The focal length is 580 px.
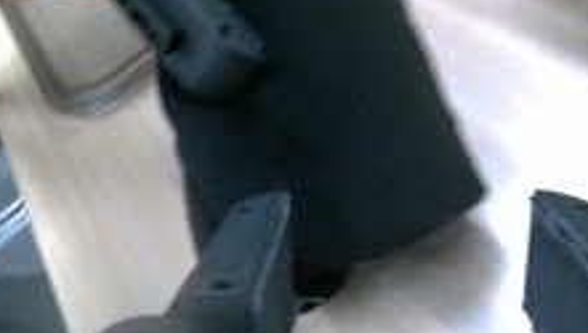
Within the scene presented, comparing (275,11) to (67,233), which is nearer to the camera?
(275,11)

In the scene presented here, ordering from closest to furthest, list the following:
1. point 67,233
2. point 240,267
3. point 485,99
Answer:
point 240,267
point 485,99
point 67,233

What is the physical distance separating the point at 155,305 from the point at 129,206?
4.6 centimetres

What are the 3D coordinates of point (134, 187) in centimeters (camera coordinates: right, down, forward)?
(-5.8, 0.8, 22.1)

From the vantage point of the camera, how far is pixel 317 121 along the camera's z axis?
0.455 ft

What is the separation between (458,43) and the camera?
0.194m

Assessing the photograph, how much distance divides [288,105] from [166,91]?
1.34 inches

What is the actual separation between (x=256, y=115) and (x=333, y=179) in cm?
2.4

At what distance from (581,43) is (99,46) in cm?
21.6

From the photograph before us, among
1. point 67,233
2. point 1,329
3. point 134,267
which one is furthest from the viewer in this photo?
point 1,329

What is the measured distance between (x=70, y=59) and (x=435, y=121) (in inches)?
8.37

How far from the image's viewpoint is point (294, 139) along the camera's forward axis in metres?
0.141

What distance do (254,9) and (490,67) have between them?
84 millimetres

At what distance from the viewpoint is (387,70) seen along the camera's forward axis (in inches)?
5.36

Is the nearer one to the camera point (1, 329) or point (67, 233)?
point (67, 233)

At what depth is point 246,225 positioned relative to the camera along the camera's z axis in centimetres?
9.1

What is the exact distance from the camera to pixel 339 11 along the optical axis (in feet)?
0.440

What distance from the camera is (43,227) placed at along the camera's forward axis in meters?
0.227

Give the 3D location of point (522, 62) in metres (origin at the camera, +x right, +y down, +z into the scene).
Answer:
(0.072, -0.033, 0.177)

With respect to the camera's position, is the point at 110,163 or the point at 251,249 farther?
the point at 110,163

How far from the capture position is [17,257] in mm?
1260

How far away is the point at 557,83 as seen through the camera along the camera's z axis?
0.167m

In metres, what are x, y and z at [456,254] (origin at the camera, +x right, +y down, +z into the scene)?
(0.043, 0.023, 0.148)
